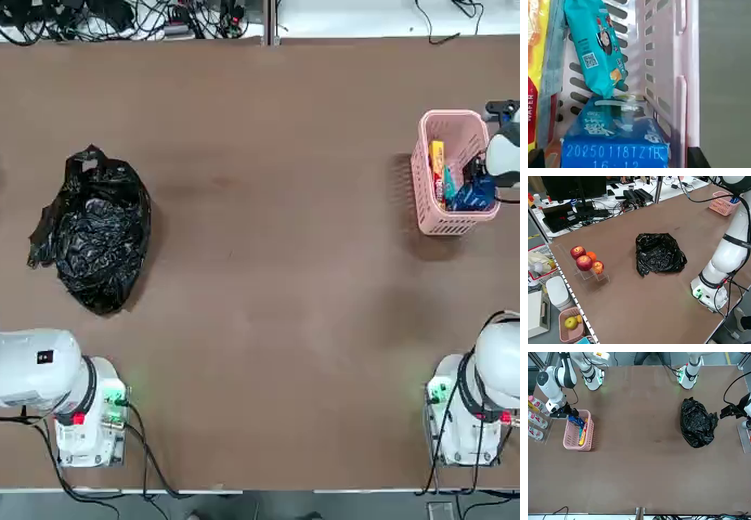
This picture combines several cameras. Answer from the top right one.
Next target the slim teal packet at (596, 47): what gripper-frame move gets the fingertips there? To get to the slim teal packet at (596, 47): 2.9 cm to the left, 6.1 cm up and 10.7 cm forward.
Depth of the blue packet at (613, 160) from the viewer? Estimated at 12.9 cm.
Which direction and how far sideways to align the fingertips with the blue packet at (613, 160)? Something like 0.1 cm to the left.
